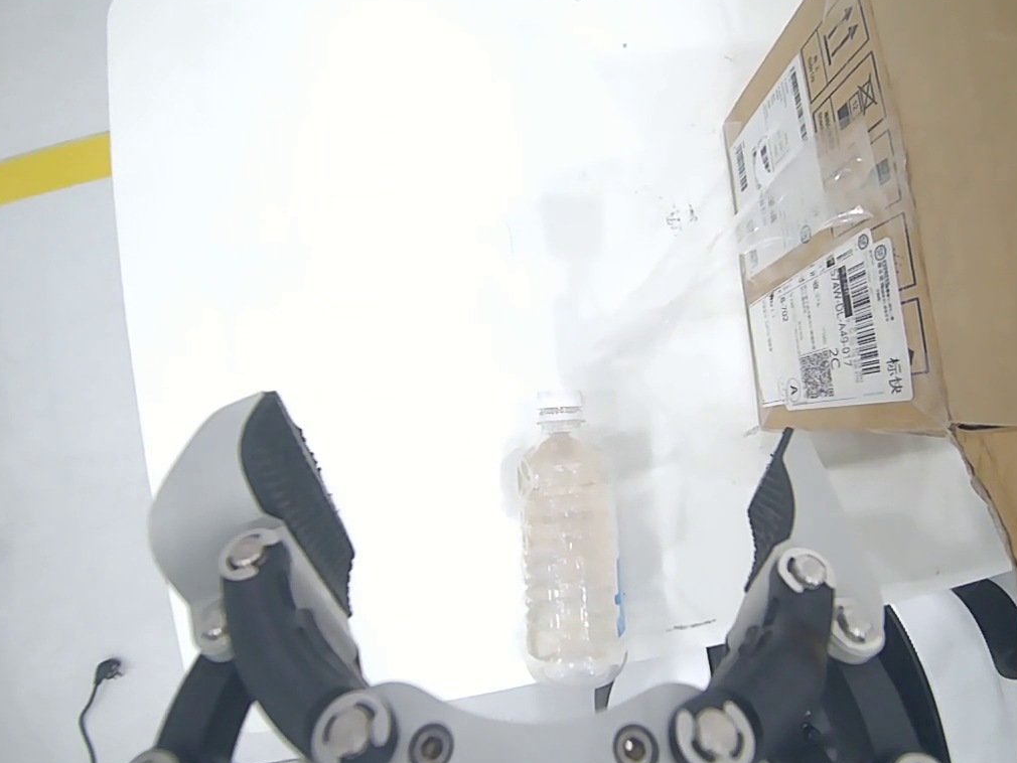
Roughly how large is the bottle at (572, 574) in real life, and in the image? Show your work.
Actual size ≈ 17.2 cm
Opposite edges: (564, 390), (578, 685)
Size in the image = √((578 − 564)² + (685 − 390)²) = 295 px
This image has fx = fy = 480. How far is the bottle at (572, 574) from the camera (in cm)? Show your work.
Distance from the camera = focal length × actual size ÷ size in the image = 480 × 17.2 ÷ 295 = 28.0 cm
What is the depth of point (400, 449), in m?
0.341
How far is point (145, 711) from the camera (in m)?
0.899
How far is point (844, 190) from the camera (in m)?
0.233
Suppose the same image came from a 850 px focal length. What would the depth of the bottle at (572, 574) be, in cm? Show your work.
Distance from the camera = focal length × actual size ÷ size in the image = 850 × 17.2 ÷ 295 = 49.6 cm
